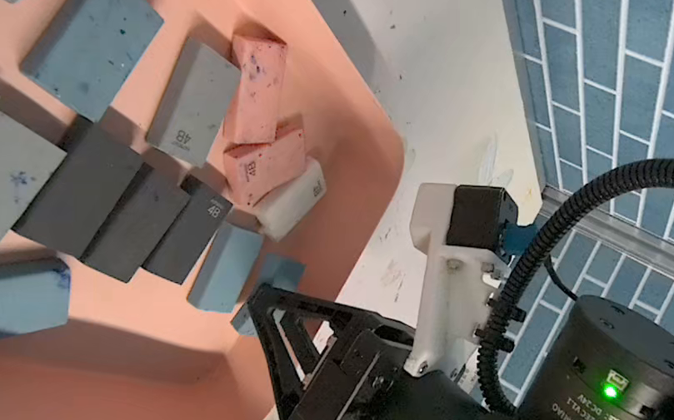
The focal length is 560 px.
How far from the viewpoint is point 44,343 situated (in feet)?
0.873

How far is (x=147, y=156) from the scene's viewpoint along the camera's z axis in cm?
26.4

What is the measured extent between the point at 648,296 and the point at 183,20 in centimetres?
70.4

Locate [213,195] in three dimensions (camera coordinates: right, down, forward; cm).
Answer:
(-5.3, -0.4, 28.6)

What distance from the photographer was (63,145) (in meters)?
0.235

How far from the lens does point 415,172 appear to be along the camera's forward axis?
45.4 centimetres

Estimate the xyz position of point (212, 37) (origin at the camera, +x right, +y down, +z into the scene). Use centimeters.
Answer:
(-4.8, -6.7, 26.9)

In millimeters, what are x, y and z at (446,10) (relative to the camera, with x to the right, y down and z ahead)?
(79, -128, 399)

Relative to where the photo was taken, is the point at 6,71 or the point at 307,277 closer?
the point at 6,71

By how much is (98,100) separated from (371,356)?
131 millimetres

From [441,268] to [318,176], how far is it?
0.120 meters

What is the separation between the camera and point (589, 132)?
24.05 inches

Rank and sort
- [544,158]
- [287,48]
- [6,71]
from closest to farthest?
[6,71]
[287,48]
[544,158]

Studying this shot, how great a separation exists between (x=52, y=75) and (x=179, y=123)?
0.162 feet

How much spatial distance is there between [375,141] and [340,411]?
164 millimetres

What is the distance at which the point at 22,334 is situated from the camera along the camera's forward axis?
0.806 ft

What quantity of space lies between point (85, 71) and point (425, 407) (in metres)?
0.167

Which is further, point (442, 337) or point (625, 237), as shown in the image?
point (625, 237)

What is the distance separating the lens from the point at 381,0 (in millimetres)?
346

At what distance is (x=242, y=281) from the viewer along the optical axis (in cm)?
32.8

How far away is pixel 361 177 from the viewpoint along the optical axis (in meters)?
0.354

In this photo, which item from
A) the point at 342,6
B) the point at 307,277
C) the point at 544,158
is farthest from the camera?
the point at 544,158
